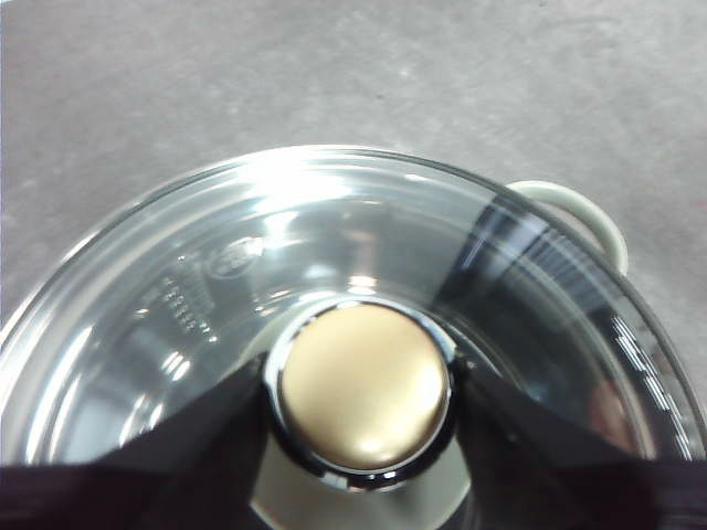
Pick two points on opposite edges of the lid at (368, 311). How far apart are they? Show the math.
True size ~ 23.0 cm
Opposite edges: (18, 311), (645, 311)
Apparent size = 645 - 18 = 627 px
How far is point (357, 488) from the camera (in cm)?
10.1
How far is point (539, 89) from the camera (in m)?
0.46
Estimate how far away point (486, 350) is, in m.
0.22
